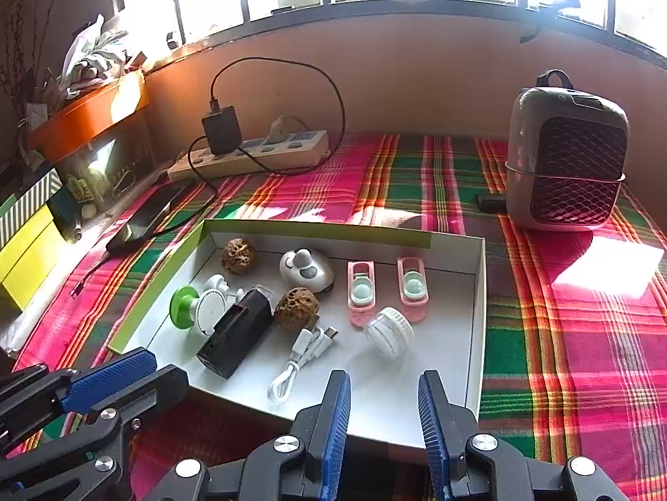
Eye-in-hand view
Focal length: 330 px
- Teleop here, how wide is the small white jar so I can set the jaws? (in inches) Just the number.
= 1.1
- Estimate the camera's range to the grey fan heater. (in inches) Just the number.
= 8.4
